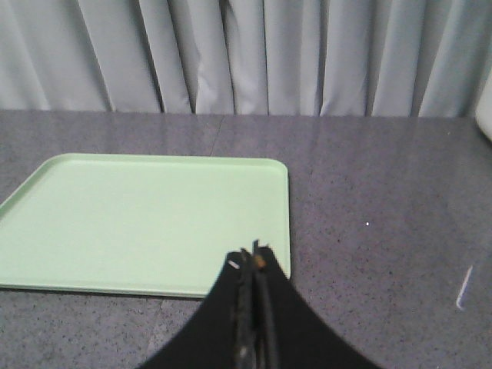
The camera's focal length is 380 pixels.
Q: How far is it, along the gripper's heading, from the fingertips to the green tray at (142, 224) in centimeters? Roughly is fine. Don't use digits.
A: thirty-two centimetres
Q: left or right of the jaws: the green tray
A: left
